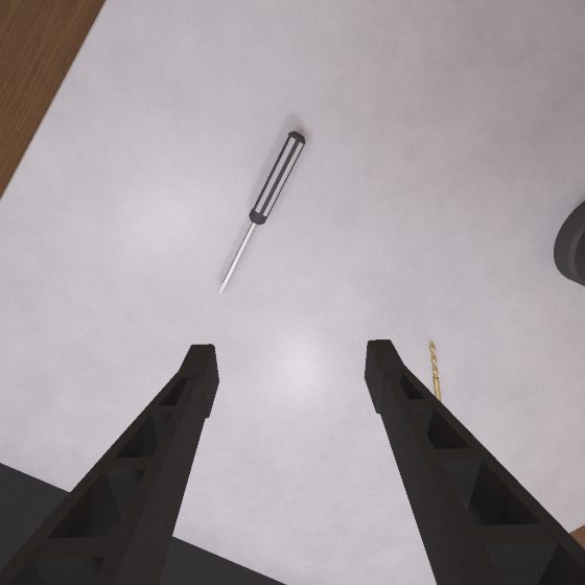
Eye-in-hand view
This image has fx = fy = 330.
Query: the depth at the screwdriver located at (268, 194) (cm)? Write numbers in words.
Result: twenty-six centimetres
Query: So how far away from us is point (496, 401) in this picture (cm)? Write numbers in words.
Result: thirty-eight centimetres
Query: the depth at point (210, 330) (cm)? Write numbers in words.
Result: thirty-two centimetres
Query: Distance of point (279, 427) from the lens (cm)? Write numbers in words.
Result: thirty-eight centimetres
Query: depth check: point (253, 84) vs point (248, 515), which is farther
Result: point (248, 515)
